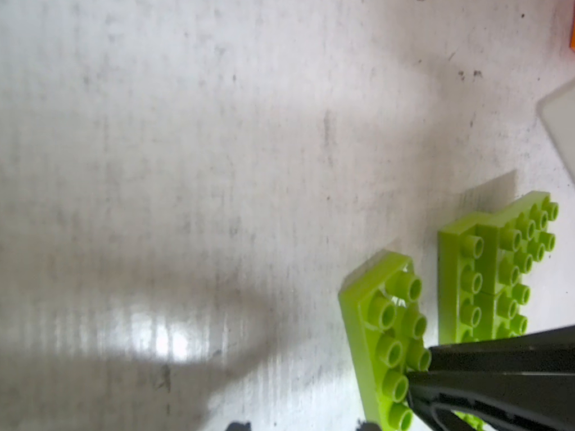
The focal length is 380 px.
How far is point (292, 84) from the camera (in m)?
0.102
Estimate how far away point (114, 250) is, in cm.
8.0
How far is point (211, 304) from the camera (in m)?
0.097
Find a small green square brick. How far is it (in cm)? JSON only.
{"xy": [379, 302], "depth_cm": 12.8}
